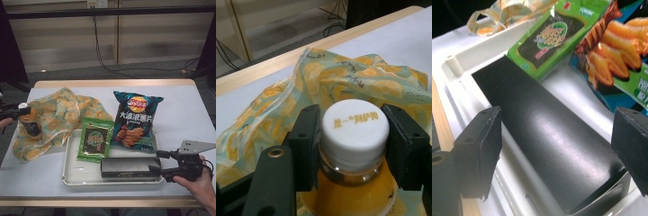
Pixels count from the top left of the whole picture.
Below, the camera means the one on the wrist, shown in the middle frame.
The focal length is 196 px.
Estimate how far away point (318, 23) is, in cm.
201.5
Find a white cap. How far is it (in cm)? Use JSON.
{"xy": [356, 126], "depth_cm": 8.6}
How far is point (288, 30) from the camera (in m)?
1.87
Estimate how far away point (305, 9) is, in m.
1.64
